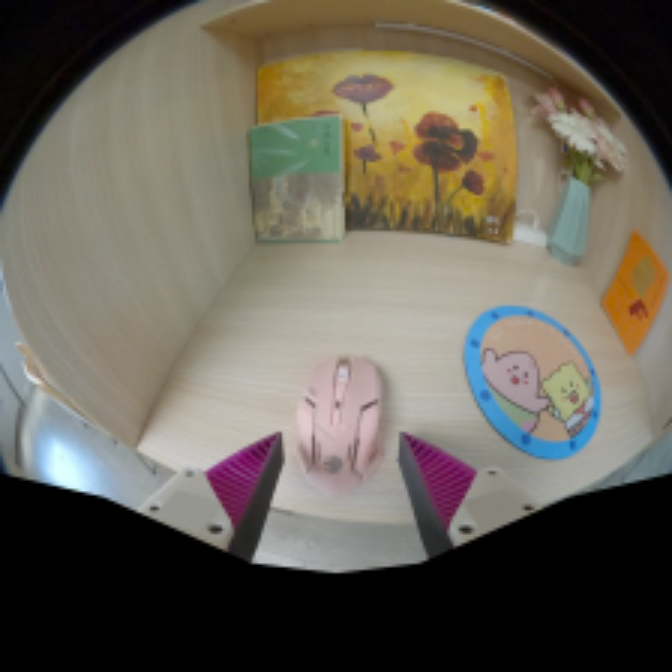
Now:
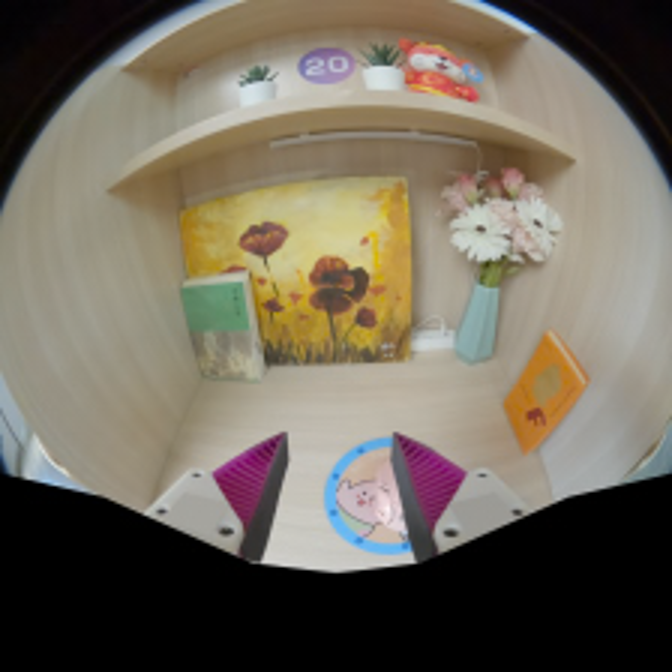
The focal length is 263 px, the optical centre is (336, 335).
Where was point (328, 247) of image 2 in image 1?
[436, 105]
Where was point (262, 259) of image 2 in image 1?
[360, 106]
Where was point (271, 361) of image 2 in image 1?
[353, 223]
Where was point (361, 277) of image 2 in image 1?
[470, 140]
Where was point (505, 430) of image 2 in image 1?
[609, 327]
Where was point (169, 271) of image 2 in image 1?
[240, 109]
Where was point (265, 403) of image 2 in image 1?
[352, 261]
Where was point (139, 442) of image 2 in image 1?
[154, 292]
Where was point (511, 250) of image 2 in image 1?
[596, 155]
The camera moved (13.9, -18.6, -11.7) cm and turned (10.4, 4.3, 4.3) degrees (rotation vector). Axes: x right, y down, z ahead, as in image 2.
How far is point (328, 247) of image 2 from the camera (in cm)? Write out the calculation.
Same point in image 1: (436, 105)
Lens distortion: too large to triangulate
Depth: about 48.9 cm
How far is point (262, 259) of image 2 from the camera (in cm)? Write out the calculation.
Same point in image 1: (360, 106)
Lens distortion: too large to triangulate
Depth: about 51.0 cm
